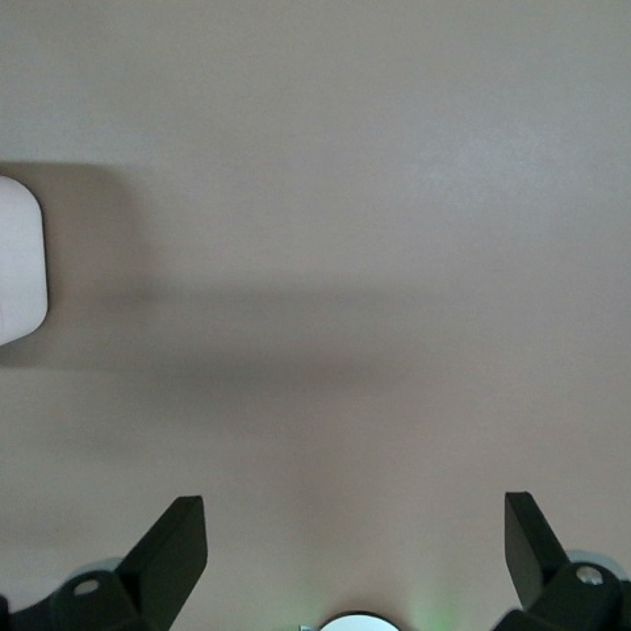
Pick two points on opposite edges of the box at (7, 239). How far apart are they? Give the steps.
Physical size ≈ 18.5 cm
Opposite edges: (7, 178), (7, 342)
Size in pixels = 342 - 178 = 164 px
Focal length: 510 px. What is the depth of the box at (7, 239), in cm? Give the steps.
Depth = focal length · physical size / size in pixels = 510 · 18.5 / 164 = 57.5 cm
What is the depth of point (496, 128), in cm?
57.4
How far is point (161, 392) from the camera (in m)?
0.661
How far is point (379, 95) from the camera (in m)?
0.573
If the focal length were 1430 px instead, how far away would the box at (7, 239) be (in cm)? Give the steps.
Depth = focal length · physical size / size in pixels = 1430 · 18.5 / 164 = 161.3 cm
